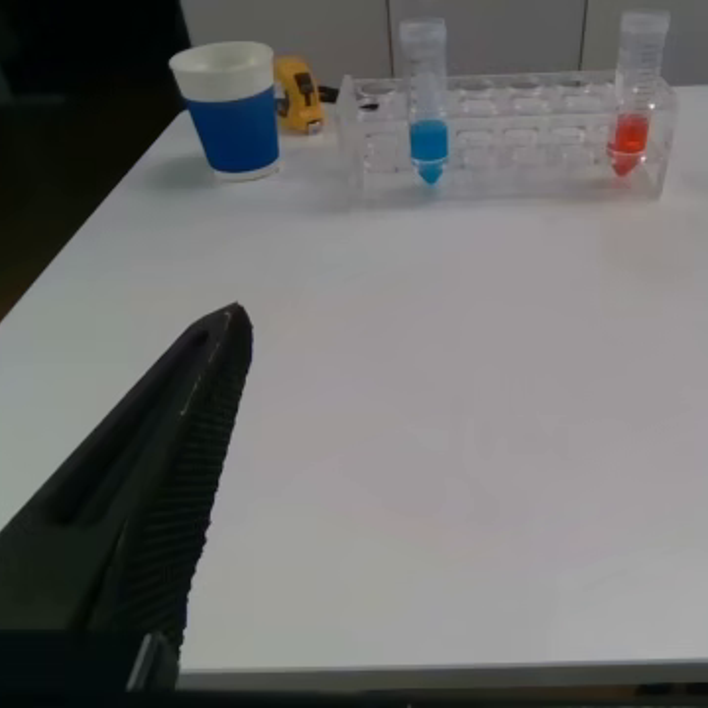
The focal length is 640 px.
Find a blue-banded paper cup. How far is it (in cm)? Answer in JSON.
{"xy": [221, 69], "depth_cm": 46.0}
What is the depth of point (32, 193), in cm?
223.5
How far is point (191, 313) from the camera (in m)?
0.381
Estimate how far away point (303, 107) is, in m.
0.582
